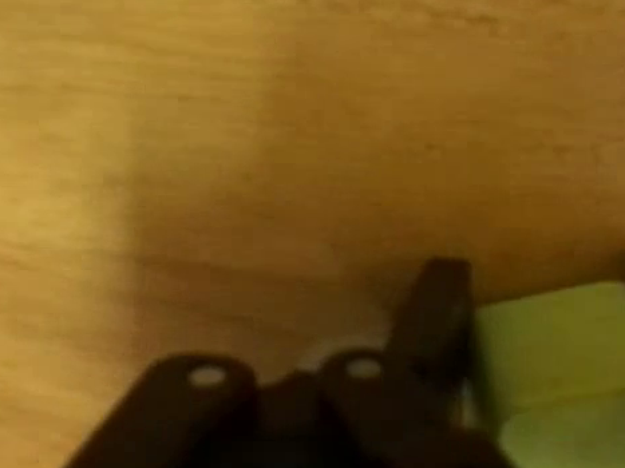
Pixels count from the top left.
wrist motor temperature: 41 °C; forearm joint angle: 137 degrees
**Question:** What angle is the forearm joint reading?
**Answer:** 137 degrees

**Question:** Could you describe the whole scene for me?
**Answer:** A warm-toned wooden surface with visible grain fills most of the view, brighter on the left and shadowed elsewhere. Dark gripper parts, two of them with pale round spots, reach in from the bottom edge. Beside them at the lower right is a yellow-green object with flat sides, partly cut off by the frame.

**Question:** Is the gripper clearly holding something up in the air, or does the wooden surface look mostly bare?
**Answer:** The wooden surface looks mostly bare, and nothing is clearly being held up.

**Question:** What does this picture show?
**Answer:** It's a blurry close-up of a wooden surface, with dark gripper parts at the bottom and a yellow-green, boxy object at the lower right.

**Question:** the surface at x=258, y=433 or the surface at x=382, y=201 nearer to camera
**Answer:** the surface at x=258, y=433

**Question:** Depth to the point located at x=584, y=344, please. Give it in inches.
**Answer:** That's 5.5in.

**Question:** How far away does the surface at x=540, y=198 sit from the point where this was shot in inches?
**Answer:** 6.2in from the camera.

